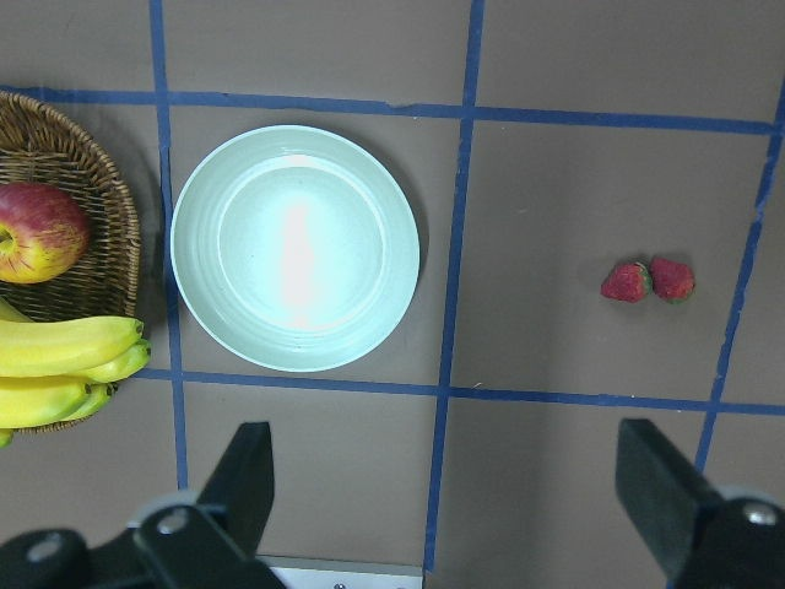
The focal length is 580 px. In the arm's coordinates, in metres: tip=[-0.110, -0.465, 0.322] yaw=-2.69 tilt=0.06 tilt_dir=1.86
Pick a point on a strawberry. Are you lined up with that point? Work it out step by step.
Strawberry: pixel (628, 282)
Going straight down, the gripper lands at: (428, 237)
Error right in the picture ≈ 0.157 m
Error up in the picture ≈ -0.034 m
Picture right, in the arm's axes = (cos(yaw), sin(yaw)) = (cos(-2.69), sin(-2.69)) = (-0.900, -0.436)
Picture up, in the arm's axes = (-sin(yaw), cos(yaw)) = (0.436, -0.900)
Move = error right × picture right + error up × picture up = 0.157 × (-0.900, -0.436) + (-0.034) × (0.436, -0.900) = (-0.156, -0.038) m
Target = tip + move = (-0.110, -0.465) + (-0.156, -0.038) = (-0.266, -0.503) m
Distance to move = √((-0.156)² + (-0.038)²) = 0.161 m
Lined up (within 0.02 m)? 0.161 ≥ 0.02, so no
